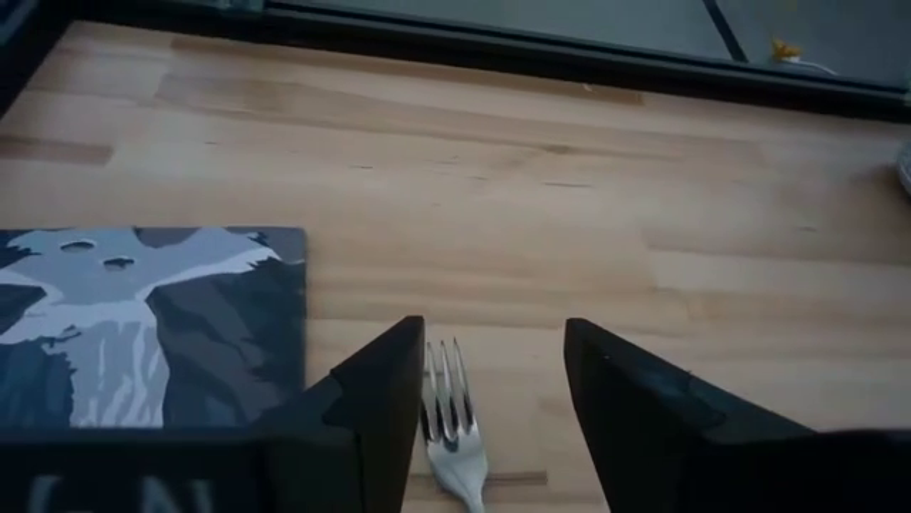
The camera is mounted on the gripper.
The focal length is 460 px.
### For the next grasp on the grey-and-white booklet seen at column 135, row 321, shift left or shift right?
Left.

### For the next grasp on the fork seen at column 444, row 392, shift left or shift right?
Left.

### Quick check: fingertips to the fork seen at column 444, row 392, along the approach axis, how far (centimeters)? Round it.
6 centimeters.

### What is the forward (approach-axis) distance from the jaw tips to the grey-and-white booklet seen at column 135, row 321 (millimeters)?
55 millimeters.

